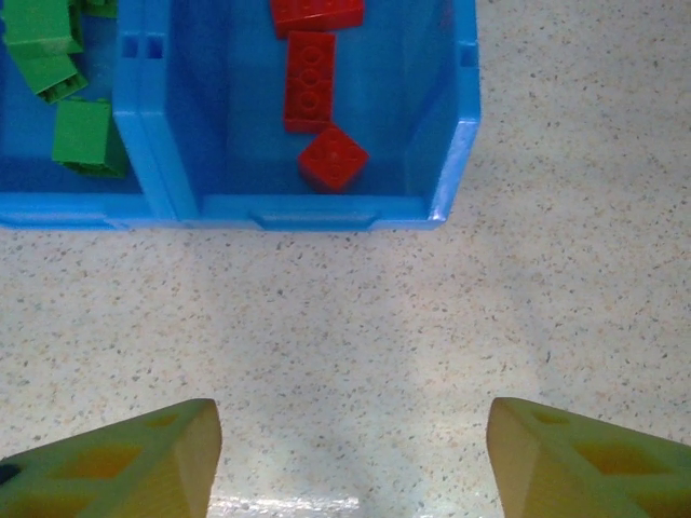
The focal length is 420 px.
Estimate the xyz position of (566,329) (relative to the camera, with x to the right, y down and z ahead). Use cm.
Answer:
(15.5, 4.7, 29.7)

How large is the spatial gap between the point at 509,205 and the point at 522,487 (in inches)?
10.07

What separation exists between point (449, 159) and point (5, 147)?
29.4 cm

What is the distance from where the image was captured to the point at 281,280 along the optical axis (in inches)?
11.39

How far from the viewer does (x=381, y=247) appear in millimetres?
296

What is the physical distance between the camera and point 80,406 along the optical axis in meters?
0.274

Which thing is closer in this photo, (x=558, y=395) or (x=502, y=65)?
(x=558, y=395)

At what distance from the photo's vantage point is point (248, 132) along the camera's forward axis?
295 mm

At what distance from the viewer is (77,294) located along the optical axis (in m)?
0.281

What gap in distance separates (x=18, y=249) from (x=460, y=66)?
298 mm

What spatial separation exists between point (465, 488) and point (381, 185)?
21.4 centimetres

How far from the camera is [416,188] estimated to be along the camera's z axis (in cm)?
26.9

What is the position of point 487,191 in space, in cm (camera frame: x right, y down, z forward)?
(10.1, -5.2, 30.4)

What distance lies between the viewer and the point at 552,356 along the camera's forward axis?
0.295m

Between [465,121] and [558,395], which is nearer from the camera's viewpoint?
[465,121]

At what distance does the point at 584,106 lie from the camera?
1.034 ft

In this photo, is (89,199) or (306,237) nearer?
(89,199)

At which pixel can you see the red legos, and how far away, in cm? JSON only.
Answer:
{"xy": [313, 86], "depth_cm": 27.8}
